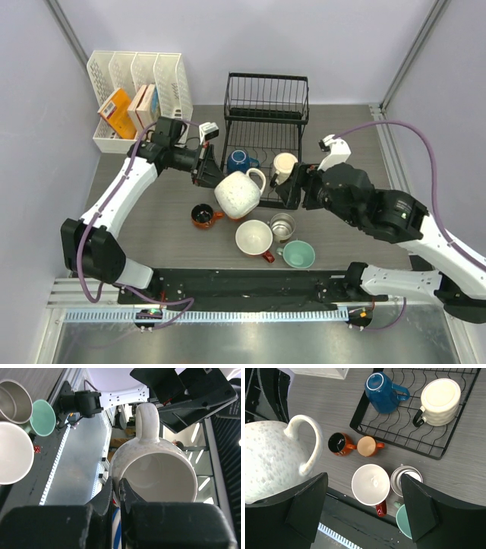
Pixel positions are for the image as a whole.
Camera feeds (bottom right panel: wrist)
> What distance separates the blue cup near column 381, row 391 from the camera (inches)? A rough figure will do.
15 in
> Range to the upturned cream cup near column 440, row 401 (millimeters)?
327 mm
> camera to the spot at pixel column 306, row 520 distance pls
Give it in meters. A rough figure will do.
0.09 m
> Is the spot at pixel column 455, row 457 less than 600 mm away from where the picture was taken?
yes
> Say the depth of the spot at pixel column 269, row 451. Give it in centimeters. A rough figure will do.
15 cm
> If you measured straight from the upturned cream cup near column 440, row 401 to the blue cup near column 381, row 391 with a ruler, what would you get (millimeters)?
142 mm
